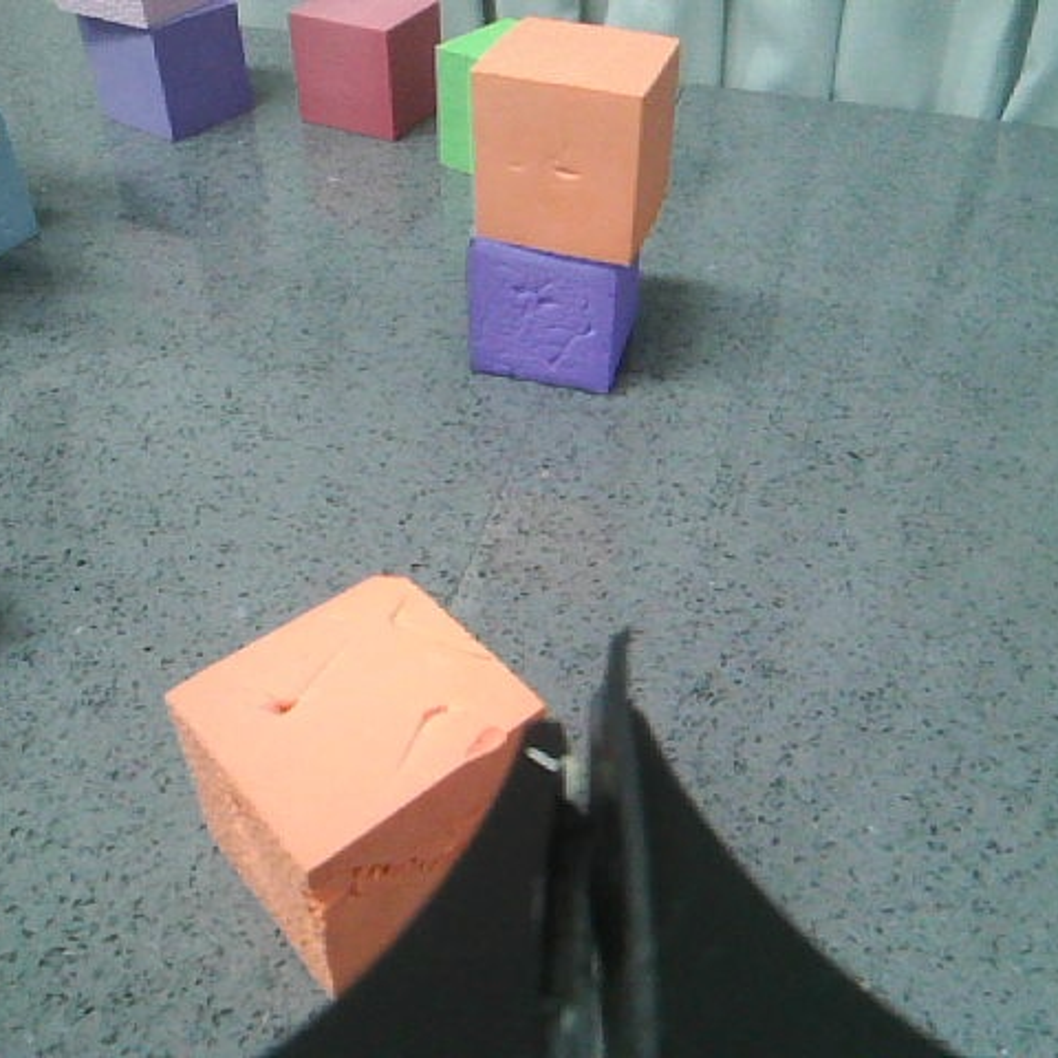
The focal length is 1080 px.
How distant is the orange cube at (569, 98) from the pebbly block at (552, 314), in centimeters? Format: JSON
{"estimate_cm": 8}
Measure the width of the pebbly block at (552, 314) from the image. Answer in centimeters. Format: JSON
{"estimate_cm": 6}
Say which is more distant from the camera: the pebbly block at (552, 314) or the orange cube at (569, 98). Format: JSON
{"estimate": "pebbly block"}
